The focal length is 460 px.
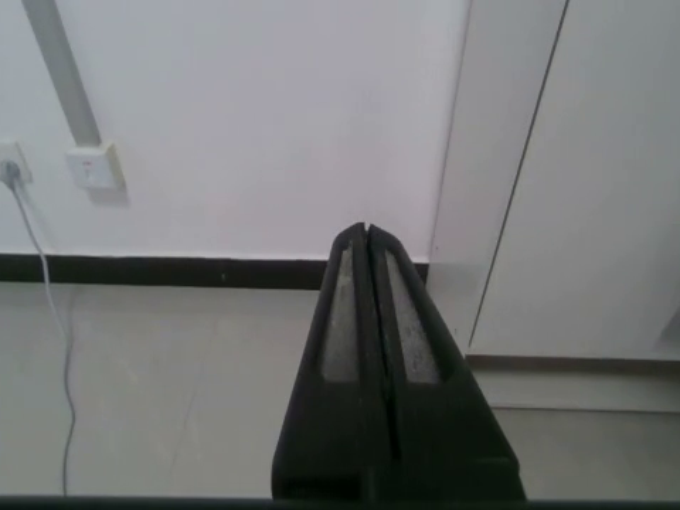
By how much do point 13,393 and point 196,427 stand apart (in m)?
0.27

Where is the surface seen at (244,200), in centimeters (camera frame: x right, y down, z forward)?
(-13.9, -7.8, 65.8)

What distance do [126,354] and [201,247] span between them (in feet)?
0.62

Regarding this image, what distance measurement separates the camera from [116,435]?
57.2 cm

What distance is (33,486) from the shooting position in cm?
52.5

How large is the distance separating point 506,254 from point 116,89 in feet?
1.63

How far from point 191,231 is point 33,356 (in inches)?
11.41

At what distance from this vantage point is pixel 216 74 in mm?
555

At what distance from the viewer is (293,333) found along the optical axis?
0.69 meters

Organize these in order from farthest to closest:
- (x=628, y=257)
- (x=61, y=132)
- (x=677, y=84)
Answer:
1. (x=61, y=132)
2. (x=628, y=257)
3. (x=677, y=84)

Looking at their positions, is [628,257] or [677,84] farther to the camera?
[628,257]

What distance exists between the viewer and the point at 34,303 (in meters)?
0.71

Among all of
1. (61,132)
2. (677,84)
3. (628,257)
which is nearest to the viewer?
(677,84)

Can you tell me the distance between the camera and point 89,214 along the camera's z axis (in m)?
0.67

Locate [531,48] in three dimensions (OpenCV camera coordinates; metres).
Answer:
(0.140, -0.151, 0.342)

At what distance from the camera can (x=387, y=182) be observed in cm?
64.4

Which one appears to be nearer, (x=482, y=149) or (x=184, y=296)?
(x=482, y=149)

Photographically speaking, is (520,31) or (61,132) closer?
(520,31)

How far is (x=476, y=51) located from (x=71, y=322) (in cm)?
67.0

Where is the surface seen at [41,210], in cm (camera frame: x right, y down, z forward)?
(-44.3, -6.6, 66.5)

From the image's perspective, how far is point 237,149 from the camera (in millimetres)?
613

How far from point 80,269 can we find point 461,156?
0.60 metres

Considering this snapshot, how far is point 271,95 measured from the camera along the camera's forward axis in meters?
0.57
